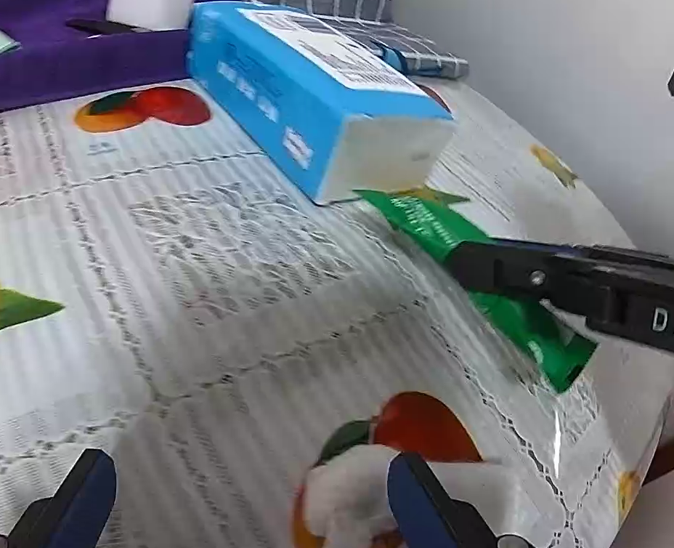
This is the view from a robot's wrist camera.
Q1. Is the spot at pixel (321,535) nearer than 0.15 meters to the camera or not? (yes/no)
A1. Yes

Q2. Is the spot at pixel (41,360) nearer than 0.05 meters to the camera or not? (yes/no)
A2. No

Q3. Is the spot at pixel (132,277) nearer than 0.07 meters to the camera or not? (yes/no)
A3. No

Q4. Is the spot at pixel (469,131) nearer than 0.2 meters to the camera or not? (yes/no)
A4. No

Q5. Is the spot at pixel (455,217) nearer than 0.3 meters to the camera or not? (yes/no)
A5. Yes

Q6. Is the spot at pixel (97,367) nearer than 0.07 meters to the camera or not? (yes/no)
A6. No

